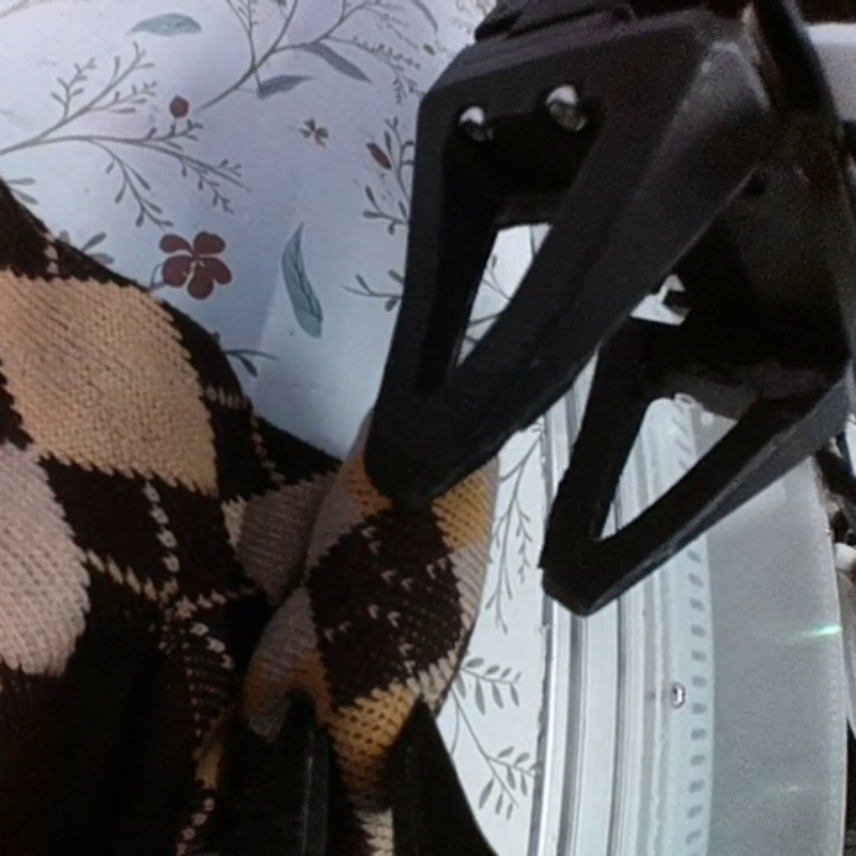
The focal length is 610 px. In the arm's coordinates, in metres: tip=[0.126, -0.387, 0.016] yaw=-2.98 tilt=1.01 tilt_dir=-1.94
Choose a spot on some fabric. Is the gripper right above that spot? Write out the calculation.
Fabric: pixel (68, 543)
Going straight down, the gripper lands at: (300, 717)
Gap right in the image ≈ -0.051 m
Gap up in the image ≈ 0.025 m
Image right, in the arm's axes = (cos(yaw), sin(yaw)) = (cos(-2.98), sin(-2.98)) = (-0.987, -0.161)
Image up, in the arm's axes = (-sin(yaw), cos(yaw)) = (0.161, -0.987)
Move = gap right × image right + gap up × image up = -0.051 × (-0.987, -0.161) + 0.025 × (0.161, -0.987) = (0.054, -0.016) m
Goal = tip + move = (0.126, -0.387) + (0.054, -0.016) = (0.180, -0.403) m
Length of the move = √(0.054² + (-0.016)²) = 0.056 m
Lined up (within 0.02 m)? 0.056 ≥ 0.02, so no
